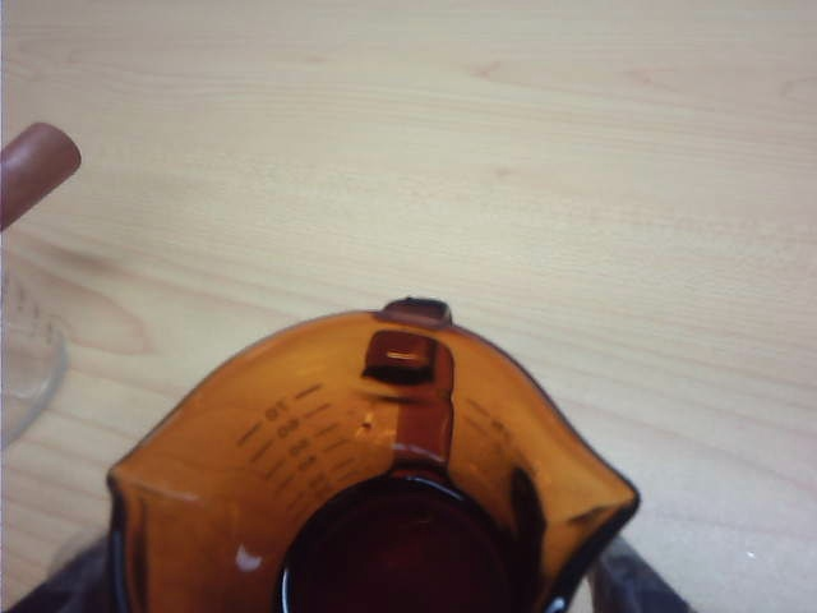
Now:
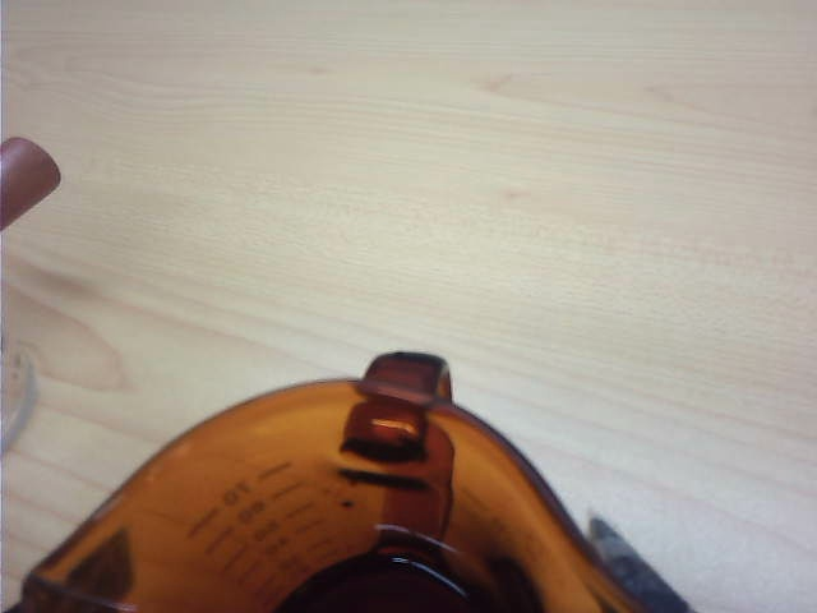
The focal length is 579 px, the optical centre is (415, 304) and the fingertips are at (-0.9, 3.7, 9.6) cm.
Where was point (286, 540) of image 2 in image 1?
[315, 458]
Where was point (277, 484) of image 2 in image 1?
[309, 404]
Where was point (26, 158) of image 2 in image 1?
[49, 142]
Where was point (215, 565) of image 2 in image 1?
[257, 474]
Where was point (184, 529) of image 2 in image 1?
[234, 438]
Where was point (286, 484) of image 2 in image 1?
[316, 405]
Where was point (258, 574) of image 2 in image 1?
[291, 487]
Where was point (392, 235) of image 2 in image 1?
[392, 211]
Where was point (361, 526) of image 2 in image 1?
[378, 447]
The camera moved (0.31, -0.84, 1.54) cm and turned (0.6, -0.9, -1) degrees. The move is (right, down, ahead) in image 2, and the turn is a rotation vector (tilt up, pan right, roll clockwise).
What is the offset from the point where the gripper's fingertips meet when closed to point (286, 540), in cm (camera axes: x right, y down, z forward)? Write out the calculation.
Match in image 1: (315, 458)
Lens distortion: small
With the camera's turn undone = (315, 458) rotated by (-0.6, 0.9, 1) degrees = (321, 462)
Disparity in y = 462 − 540 = -78 px
Pixels from centre = 462 − 304 = 158 px
Depth = (focal length × move down − pixels from centre × move ahead) / disparity = (579 × (-0.84) − 158 × 1.54) / (-78) = (-486.36 − 243.32) / (-78) = -729.68 / (-78) = 9.4 cm
Right of the camera = (x − centre x) × depth / focal length = (286 − 415) × 9.4 / 579 = -2.1 cm
Down from the camera = (y − centre y) × depth / focal length = (540 − 304) × 9.4 / 579 = 3.8 cm
Offset = (right, down, depth) − fingertips = (-2.1, 3.8, 9.4) − (-0.9, 3.7, 9.6) = (-1.2, 0.1, -0.2) cm
Between the fingers? yes
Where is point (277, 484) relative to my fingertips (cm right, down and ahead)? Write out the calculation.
Match in image 1: (309, 404)
Lens distortion: small
With the camera's turn undone = (309, 404) rotated by (-0.6, 0.9, 1) degrees = (316, 408)
Disparity in y = 408 − 484 = -76 px
Pixels from centre = 408 − 304 = 104 px
Depth = (focal length × move down − pixels from centre × move ahead) / disparity = (579 × (-0.84) − 104 × 1.54) / (-76) = (-486.36 − 160.16) / (-76) = -646.52 / (-76) = 8.5 cm
Right of the camera = (x − centre x) × depth / focal length = (277 − 415) × 8.5 / 579 = -2.0 cm
Down from the camera = (y − centre y) × depth / focal length = (484 − 304) × 8.5 / 579 = 2.6 cm
Offset = (right, down, depth) − fingertips = (-2.0, 2.6, 8.5) − (-0.9, 3.7, 9.6) = (-1.1, -1.1, -1.1) cm
Between the fingers? maybe
